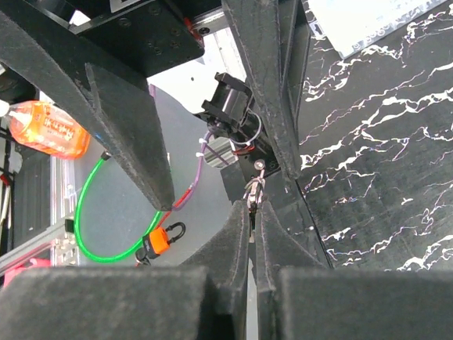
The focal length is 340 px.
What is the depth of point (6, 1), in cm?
11.5
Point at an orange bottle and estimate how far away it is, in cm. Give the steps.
Pixel: (44, 128)
Endpoints: (32, 147), (47, 103)
Size in pixels = sqrt((47 - 32)^2 + (147 - 103)^2) = 46 px
Real size ≈ 10.3 cm
Distance = focal length * real size / size in pixels = 340 * 10.3 / 46 = 76.1 cm
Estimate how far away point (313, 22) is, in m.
0.65
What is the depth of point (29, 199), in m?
2.23
